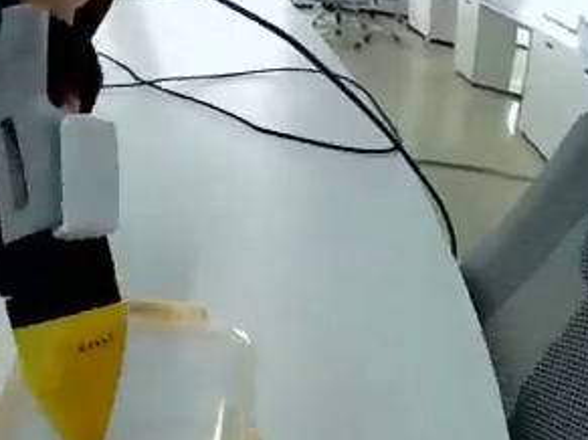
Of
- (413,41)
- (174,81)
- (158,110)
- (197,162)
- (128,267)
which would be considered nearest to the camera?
(128,267)

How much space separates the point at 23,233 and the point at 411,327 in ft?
0.828

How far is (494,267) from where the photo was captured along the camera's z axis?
31.0cm

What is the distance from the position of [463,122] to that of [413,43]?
2.029 metres

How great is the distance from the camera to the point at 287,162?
1.435ft

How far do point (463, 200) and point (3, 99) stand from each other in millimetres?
2116

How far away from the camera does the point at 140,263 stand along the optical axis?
0.306 metres

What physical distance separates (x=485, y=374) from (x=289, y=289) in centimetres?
15.1

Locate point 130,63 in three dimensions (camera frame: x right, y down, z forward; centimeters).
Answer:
(-27.7, -30.3, 72.2)

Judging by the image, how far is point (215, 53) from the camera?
2.485 ft

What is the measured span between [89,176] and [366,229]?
0.287 metres

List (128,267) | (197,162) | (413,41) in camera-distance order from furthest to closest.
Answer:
(413,41)
(197,162)
(128,267)

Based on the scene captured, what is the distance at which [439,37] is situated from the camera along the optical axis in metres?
4.128

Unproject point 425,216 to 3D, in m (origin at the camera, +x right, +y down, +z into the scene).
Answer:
(0.122, -0.007, 0.385)

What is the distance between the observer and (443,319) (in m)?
0.291

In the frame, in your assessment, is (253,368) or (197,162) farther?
(197,162)

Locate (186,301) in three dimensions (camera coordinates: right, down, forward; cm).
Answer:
(-7.2, 5.5, 27.9)

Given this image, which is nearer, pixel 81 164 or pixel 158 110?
pixel 81 164

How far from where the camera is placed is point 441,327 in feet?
0.932

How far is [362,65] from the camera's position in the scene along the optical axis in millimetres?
3447

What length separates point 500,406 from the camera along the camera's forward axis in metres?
0.239

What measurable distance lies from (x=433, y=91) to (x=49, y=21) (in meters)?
3.399

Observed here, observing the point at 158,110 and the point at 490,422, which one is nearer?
the point at 490,422
